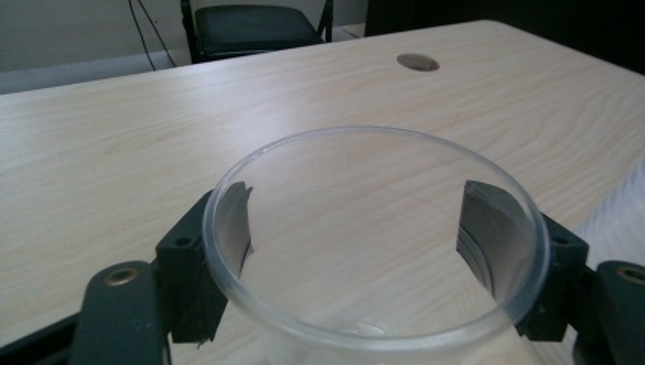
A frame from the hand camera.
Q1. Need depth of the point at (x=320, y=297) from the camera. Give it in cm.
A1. around 16.0 cm

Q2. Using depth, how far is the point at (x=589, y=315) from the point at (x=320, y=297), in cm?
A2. around 11.4 cm

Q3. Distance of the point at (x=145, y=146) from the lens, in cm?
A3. around 23.0 cm

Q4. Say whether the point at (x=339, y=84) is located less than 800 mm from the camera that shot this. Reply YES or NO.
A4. YES

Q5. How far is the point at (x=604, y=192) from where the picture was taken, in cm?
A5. around 23.6 cm

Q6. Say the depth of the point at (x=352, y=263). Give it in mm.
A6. around 175 mm

